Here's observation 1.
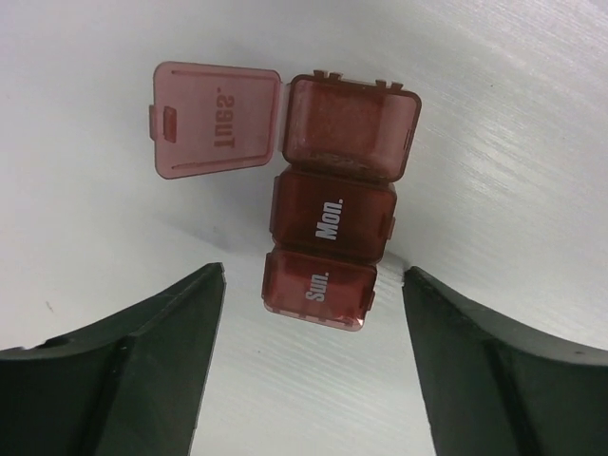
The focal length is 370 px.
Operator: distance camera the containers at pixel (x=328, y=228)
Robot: About 12.3 cm
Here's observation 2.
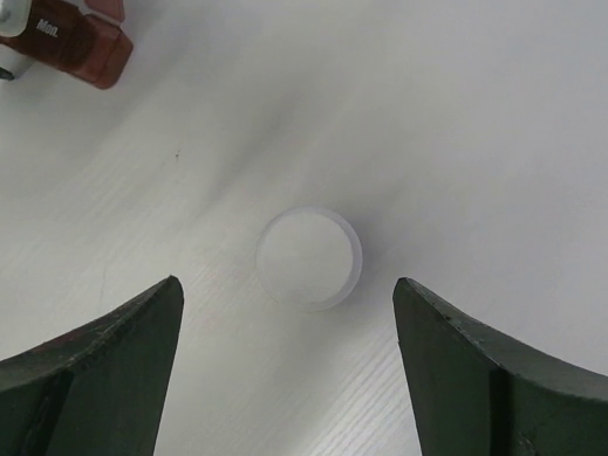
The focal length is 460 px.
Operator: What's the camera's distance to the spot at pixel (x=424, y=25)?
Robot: About 28.6 cm
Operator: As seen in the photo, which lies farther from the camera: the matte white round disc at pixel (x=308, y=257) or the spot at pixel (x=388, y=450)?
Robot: The spot at pixel (x=388, y=450)
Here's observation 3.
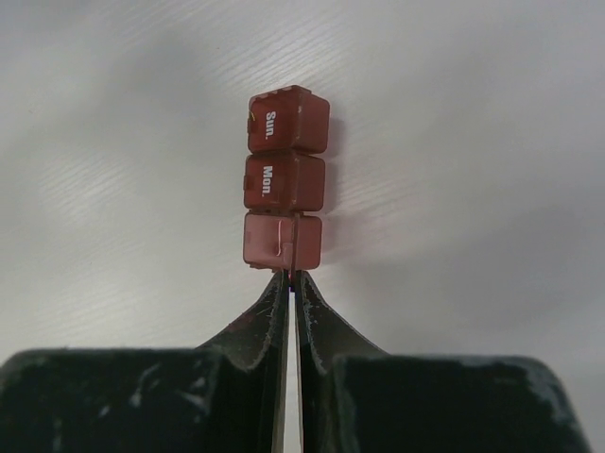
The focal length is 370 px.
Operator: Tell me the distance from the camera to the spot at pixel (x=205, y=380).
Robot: About 3.2 cm
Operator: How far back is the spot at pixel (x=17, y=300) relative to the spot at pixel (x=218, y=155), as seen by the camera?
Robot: About 5.4 cm
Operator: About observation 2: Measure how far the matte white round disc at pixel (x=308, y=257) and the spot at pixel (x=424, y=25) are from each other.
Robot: About 18.1 cm
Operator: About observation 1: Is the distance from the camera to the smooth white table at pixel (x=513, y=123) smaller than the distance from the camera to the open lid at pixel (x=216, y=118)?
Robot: No
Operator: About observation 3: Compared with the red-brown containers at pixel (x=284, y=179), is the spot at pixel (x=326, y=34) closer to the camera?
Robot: No
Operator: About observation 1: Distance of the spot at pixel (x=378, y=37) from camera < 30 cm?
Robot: Yes
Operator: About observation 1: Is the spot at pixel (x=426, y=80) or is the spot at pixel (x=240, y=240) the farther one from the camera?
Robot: The spot at pixel (x=240, y=240)
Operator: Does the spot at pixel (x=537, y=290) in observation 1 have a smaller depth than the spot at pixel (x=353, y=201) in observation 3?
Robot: Yes
